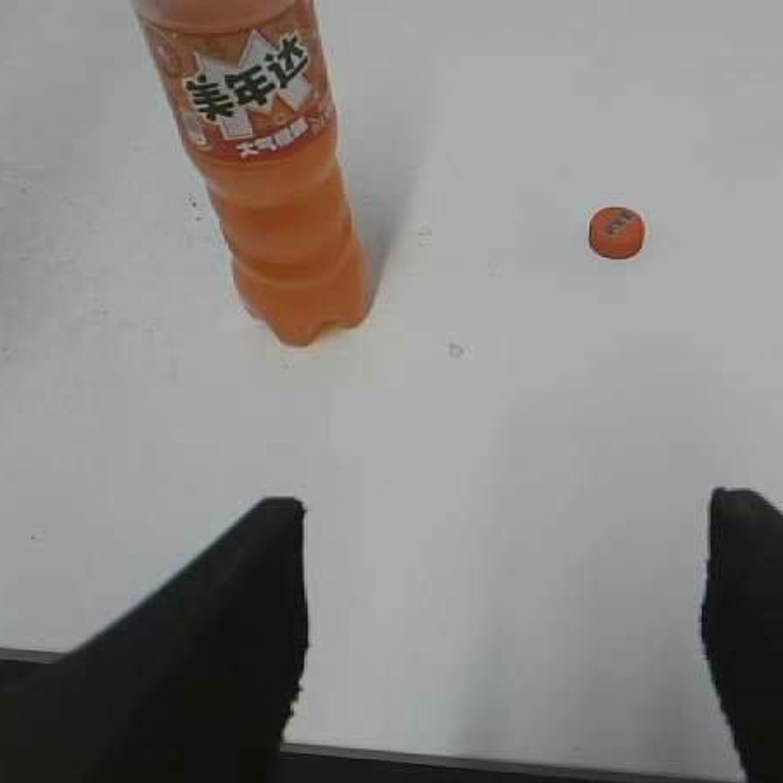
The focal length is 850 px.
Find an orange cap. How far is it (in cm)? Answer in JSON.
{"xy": [616, 234], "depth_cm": 45.3}
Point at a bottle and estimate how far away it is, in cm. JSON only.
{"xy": [241, 61], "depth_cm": 29.3}
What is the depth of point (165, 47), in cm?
29.2
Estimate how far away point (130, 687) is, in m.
0.074
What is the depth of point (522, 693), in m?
0.325
